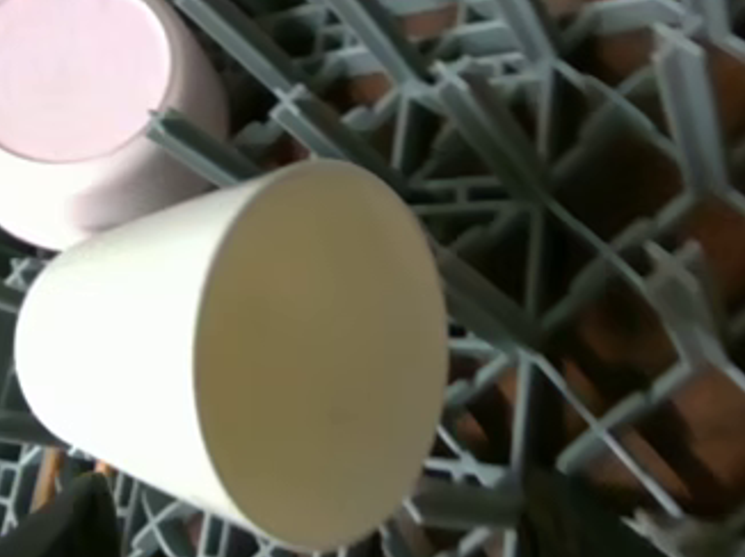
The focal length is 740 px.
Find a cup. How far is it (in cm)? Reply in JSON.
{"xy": [231, 327], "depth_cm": 12.4}
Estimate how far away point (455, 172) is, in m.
0.28
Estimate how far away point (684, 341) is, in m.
0.19
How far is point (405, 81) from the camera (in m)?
0.29
